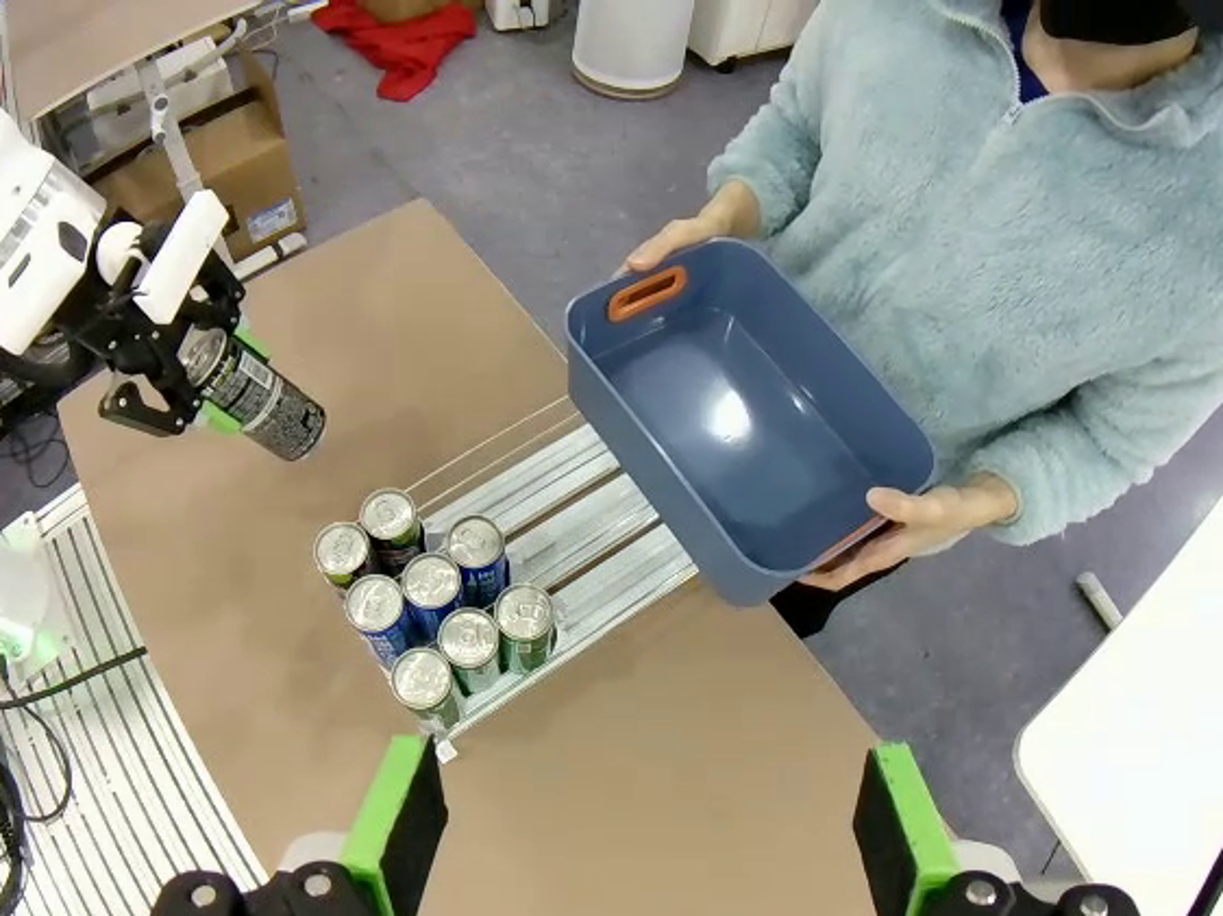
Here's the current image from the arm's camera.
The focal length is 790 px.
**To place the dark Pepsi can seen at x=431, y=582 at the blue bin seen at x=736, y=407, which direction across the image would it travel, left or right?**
right

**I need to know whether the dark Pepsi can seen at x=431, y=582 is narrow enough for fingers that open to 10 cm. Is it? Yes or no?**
yes

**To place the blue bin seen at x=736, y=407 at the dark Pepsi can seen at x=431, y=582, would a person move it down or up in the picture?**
down

